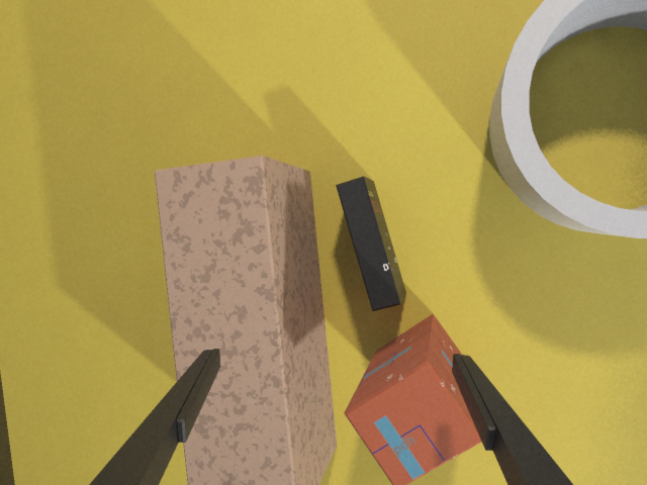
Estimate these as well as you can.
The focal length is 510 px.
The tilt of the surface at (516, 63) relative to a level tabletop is 0 degrees.
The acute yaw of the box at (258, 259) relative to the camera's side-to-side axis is 84 degrees.
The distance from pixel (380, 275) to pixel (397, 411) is 6.1 centimetres.
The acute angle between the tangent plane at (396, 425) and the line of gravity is 90 degrees.
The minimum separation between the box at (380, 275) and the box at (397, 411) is 1.4 centimetres.
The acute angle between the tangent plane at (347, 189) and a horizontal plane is 1 degree.
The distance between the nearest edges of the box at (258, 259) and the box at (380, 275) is 1.8 centimetres.
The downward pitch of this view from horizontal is 76 degrees.
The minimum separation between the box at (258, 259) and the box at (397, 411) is 2.3 centimetres.
